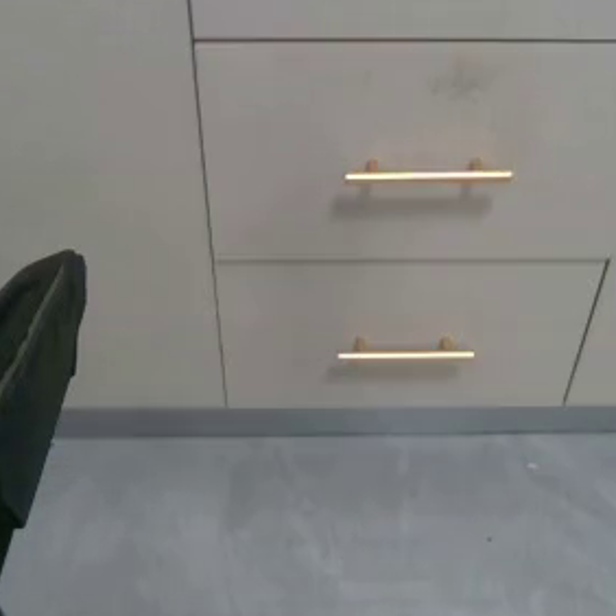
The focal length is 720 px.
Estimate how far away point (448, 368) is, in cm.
78.0
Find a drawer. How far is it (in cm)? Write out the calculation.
Pixel: (300, 309)
Edges: (224, 336), (582, 334)
Span in the image = sqrt((582 - 224)^2 + (336 - 334)^2) = 358 px
True span ≈ 37.9 cm
Depth = focal length * true span / span in the image = 720 * 37.9 / 358 = 76.2 cm
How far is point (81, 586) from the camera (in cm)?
77.8
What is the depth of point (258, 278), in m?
0.712
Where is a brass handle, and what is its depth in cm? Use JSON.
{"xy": [475, 175], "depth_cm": 62.7}
